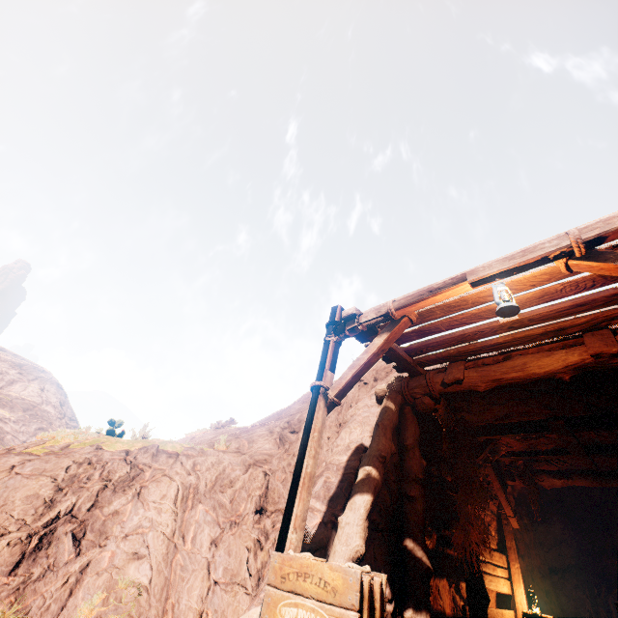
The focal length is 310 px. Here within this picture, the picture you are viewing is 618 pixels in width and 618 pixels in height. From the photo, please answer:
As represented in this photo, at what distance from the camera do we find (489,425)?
734 centimetres

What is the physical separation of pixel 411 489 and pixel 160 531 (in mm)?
4103

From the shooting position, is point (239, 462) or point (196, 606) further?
point (239, 462)

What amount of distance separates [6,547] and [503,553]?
10.3 metres

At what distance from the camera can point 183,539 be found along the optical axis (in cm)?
447

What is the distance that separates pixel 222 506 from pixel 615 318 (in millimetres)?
6805

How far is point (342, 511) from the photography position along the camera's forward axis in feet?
15.5

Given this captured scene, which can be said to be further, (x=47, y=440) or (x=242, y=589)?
(x=47, y=440)

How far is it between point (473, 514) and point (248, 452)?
4861mm

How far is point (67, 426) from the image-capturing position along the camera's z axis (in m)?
60.7

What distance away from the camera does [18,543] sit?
346 centimetres

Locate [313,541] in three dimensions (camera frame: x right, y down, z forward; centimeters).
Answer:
(6, 334, 444)

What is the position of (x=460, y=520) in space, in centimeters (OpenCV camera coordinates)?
(309, 433, 631)

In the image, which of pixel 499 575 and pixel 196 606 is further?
pixel 499 575

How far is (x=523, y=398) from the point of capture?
6.15 m

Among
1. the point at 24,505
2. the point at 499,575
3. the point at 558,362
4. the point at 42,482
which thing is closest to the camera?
the point at 24,505

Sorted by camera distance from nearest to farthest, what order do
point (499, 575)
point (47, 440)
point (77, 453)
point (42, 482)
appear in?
1. point (42, 482)
2. point (77, 453)
3. point (47, 440)
4. point (499, 575)

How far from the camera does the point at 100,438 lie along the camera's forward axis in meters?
5.92

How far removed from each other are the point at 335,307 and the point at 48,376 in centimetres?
8603

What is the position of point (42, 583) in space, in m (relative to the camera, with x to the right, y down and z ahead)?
(-2.79, 2.88, 3.24)

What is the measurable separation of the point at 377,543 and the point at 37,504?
471cm

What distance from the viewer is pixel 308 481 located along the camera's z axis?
421 cm

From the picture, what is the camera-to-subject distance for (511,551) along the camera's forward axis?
764cm
